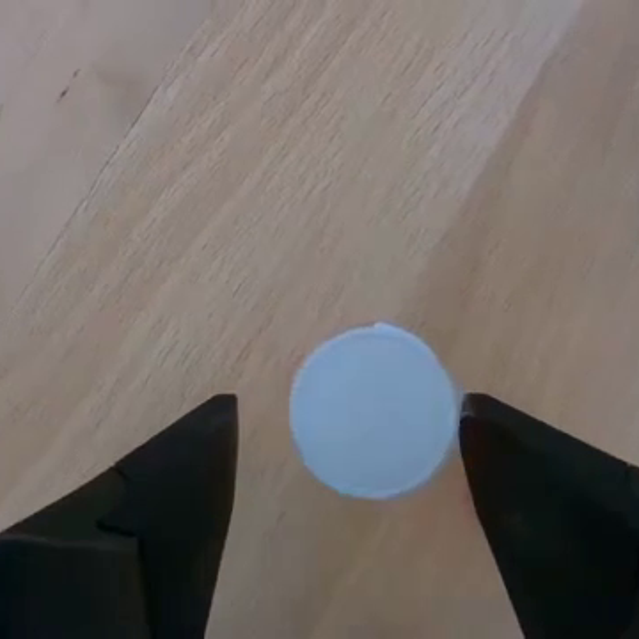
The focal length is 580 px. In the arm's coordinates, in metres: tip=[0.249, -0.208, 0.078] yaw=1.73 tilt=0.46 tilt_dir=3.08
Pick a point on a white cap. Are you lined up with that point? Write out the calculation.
White cap: at (373, 400)
Where the gripper would land: (347, 424)
Offset right in the image ≈ 0.000 m
Offset up in the image ≈ 0.005 m
Image right, in the arm's axes = (cos(yaw), sin(yaw)) = (cos(1.73), sin(1.73)) = (-0.159, 0.987)
Image up, in the arm's axes = (-sin(yaw), cos(yaw)) = (-0.987, -0.159)
Move = offset right * image right + offset up * image up = 0.000 * (-0.159, 0.987) + 0.005 * (-0.987, -0.159) = (-0.005, -0.001) m
Target = tip + move = (0.249, -0.208) + (-0.005, -0.001) = (0.244, -0.209) m
Length of the move = sqrt((-0.005)^2 + (-0.001)^2) = 0.005 m
Lined up (within 0.02 m)? 0.005 < 0.02, so yes
